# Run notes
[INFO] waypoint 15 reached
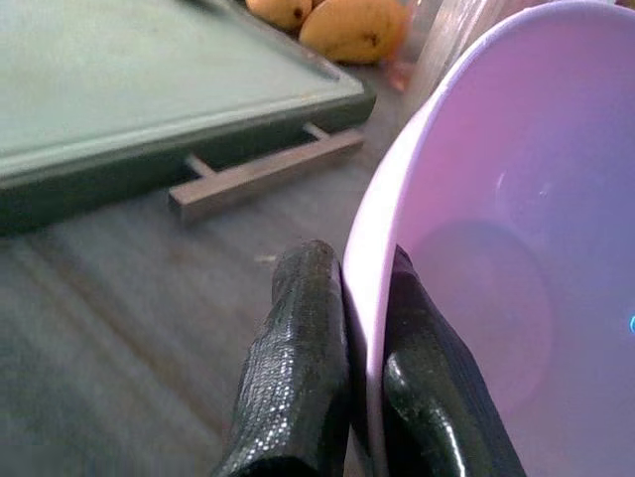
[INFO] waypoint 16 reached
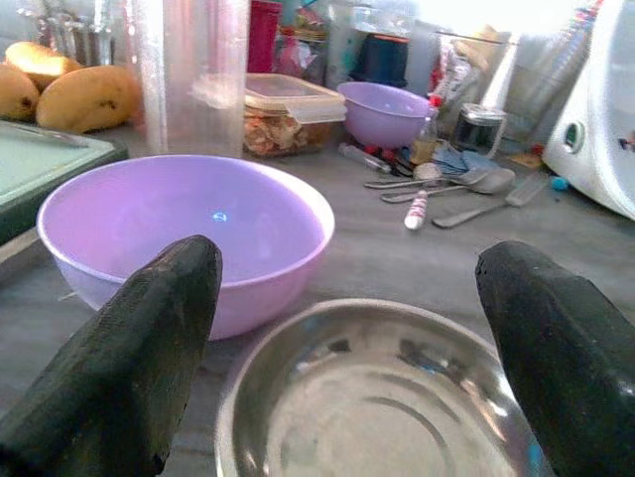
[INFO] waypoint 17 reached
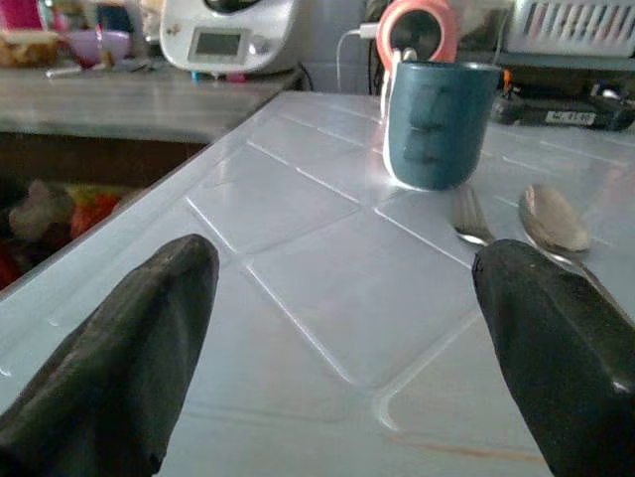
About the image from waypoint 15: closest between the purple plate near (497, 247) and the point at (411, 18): The purple plate near (497, 247).
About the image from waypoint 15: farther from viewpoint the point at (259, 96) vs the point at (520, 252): The point at (259, 96).
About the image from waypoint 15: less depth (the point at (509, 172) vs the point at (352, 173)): The point at (509, 172).
